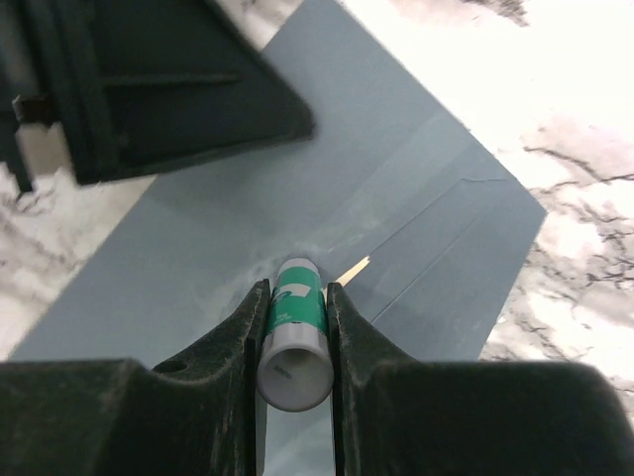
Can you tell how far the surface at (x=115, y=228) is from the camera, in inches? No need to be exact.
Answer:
Approximately 7 inches.
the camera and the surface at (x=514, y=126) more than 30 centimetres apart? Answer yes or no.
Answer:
no
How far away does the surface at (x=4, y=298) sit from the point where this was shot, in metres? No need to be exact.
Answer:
Estimated at 0.18 metres.
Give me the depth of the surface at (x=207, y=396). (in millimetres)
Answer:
Depth: 60 millimetres.
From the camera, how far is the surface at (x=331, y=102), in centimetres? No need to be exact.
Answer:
About 16 centimetres from the camera.
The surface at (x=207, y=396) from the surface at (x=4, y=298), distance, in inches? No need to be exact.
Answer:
It's about 7 inches.
